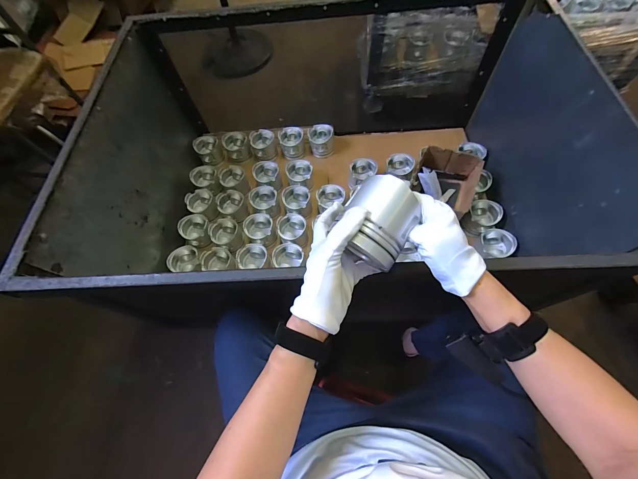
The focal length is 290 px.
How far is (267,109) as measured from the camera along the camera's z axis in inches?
65.12

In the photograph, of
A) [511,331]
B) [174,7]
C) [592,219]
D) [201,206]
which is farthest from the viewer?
[174,7]

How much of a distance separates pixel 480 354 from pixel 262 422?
26.3cm

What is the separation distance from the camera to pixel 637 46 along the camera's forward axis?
3.522ft

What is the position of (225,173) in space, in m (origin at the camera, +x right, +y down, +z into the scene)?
(-0.333, -0.233, 1.043)

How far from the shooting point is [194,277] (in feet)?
1.517

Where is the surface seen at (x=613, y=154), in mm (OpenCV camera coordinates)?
(561, -162, 559)

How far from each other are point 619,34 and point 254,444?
166.6 cm

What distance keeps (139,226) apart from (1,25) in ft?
3.687

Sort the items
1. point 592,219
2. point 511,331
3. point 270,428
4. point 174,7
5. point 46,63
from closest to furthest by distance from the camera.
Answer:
1. point 270,428
2. point 511,331
3. point 592,219
4. point 46,63
5. point 174,7

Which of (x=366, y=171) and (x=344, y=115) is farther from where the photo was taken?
(x=344, y=115)

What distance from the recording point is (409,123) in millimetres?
1349

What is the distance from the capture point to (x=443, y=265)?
32.7 centimetres

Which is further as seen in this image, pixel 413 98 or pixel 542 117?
pixel 413 98

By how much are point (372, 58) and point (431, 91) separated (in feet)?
0.992

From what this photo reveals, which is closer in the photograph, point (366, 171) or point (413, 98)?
point (366, 171)

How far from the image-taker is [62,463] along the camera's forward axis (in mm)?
1118

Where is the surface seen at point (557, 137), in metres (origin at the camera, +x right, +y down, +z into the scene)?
(0.562, -0.241, 0.692)

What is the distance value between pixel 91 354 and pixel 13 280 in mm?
972

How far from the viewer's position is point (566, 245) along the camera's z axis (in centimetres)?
68.1

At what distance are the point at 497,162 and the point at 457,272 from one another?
2.610 ft

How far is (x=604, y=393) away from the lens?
281 mm

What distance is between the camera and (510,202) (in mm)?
872
